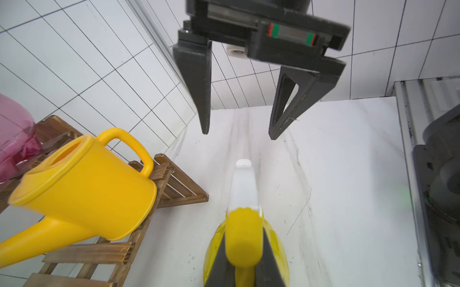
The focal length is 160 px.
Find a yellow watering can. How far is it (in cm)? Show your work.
Pixel: (93, 195)
Edge pixels: (60, 148), (82, 240)
Size in pixels = sqrt((82 - 60)**2 + (240 - 148)**2) = 95 px
Physical size ~ 11.5 cm
Distance = focal length * physical size / size in pixels = 160 * 11.5 / 95 = 19.4 cm
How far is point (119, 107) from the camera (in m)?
0.553
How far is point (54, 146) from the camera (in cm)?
23.2
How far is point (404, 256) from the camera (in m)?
0.211
